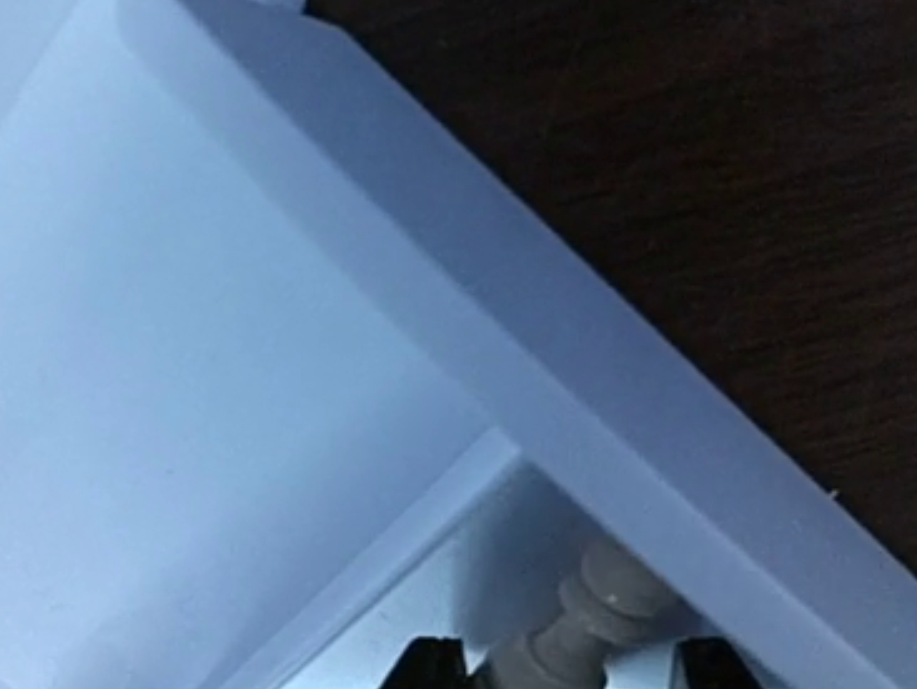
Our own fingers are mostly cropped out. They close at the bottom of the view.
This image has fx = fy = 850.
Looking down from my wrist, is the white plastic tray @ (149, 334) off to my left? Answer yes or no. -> Yes.
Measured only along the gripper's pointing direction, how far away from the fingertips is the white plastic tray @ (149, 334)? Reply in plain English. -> The forward distance from the fingertips along the gripper's pointing direction to the white plastic tray @ (149, 334) is 2.6 cm.
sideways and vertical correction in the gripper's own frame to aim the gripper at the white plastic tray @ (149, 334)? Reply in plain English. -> Aligning the claw with the white plastic tray @ (149, 334) in the gripper's own frame takes 5.5 cm to the left and 3.3 cm up.
